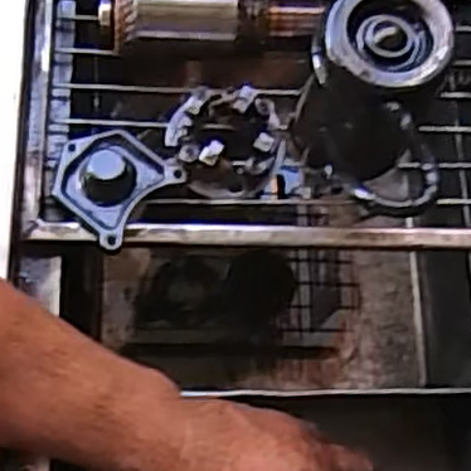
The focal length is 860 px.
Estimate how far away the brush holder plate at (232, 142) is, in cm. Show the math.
Edges: (163, 143), (284, 143)
Physical size ≈ 7.4 cm
Size in pixels = 284 - 163 = 121 px
Depth = focal length · physical size / size in pixels = 860 · 7.4 / 121 = 52.6 cm
